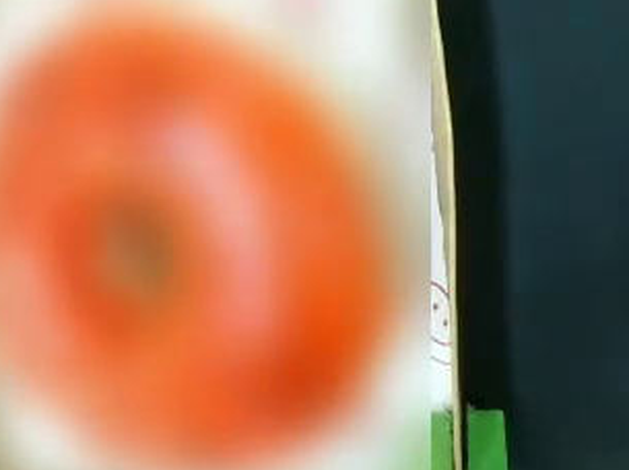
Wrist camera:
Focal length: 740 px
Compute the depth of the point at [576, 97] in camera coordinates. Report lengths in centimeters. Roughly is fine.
14

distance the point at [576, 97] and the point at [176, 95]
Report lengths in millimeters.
84

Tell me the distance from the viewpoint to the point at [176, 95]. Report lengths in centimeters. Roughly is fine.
16

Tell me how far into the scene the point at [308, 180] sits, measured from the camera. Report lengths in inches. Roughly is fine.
6

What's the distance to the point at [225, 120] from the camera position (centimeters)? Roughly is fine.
16

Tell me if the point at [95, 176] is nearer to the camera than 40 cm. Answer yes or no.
yes

